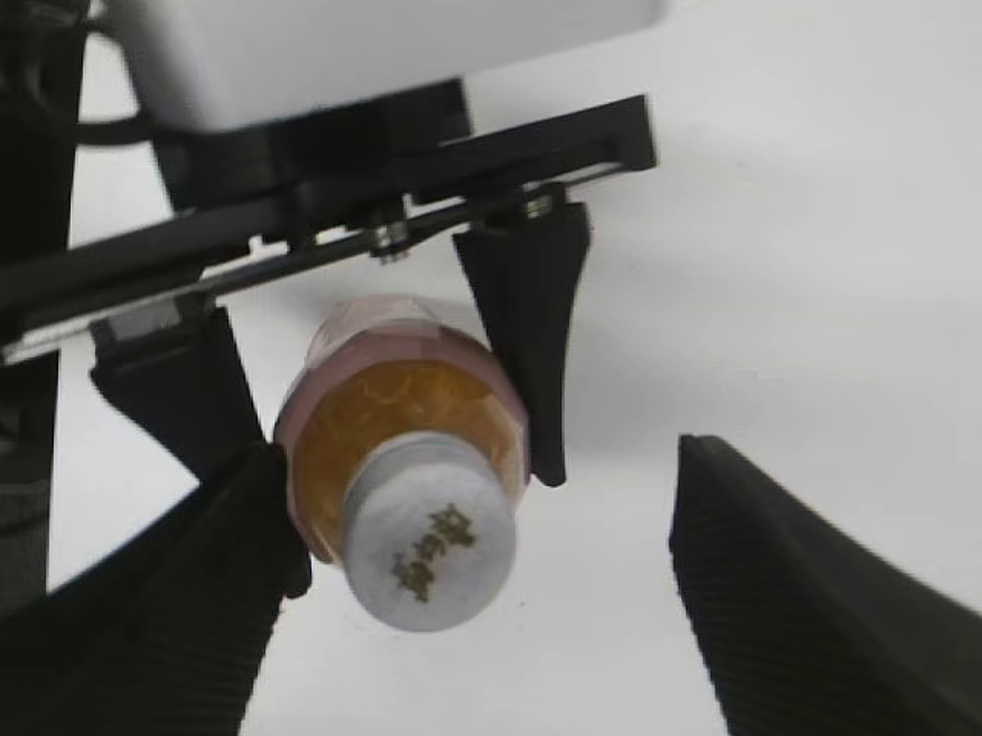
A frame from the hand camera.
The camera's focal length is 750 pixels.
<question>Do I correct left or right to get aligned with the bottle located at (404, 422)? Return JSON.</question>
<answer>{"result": "left"}</answer>
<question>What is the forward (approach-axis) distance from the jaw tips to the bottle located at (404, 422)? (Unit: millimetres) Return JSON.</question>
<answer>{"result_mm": 36}</answer>
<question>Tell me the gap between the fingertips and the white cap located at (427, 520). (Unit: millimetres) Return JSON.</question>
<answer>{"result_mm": 11}</answer>
